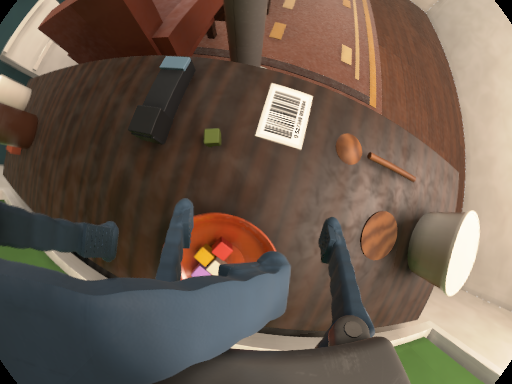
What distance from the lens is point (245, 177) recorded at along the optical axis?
0.961 feet

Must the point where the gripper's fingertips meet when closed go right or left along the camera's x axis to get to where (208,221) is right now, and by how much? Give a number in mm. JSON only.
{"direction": "left", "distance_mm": 73}

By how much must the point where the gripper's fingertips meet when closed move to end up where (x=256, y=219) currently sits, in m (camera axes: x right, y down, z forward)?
(-0.002, 0.014, 0.119)

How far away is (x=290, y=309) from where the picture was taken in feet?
0.97

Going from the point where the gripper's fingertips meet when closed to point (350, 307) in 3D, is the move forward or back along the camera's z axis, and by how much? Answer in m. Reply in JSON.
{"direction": "back", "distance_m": 0.102}

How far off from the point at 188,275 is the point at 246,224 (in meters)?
0.14

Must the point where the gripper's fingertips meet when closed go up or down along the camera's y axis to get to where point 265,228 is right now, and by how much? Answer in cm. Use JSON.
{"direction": "down", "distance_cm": 2.9}

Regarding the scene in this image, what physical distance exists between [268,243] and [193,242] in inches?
4.76

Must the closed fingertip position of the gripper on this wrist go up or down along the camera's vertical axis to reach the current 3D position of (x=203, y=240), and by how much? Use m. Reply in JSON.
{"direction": "down", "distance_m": 0.047}

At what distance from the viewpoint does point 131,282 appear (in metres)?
0.03

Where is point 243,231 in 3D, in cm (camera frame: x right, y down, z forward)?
(-1.9, 6.0, 27.4)

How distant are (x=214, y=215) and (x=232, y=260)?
9.3 centimetres

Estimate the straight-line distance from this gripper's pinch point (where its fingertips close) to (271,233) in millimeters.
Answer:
128

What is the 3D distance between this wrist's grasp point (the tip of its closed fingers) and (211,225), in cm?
12.3

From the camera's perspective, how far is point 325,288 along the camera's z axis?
0.30 m

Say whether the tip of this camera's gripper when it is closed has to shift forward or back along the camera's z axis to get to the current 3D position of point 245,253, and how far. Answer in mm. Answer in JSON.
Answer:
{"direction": "forward", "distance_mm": 109}

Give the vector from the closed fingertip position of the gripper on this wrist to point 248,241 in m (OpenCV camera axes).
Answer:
(-0.014, 0.047, 0.104)

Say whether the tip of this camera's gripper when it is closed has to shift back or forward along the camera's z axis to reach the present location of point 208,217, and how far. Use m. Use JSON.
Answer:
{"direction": "forward", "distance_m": 0.073}

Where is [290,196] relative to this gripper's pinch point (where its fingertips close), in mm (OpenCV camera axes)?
(53, -23, 122)

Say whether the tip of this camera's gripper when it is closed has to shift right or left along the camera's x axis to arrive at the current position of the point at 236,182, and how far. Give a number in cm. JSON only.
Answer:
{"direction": "left", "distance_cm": 3.4}
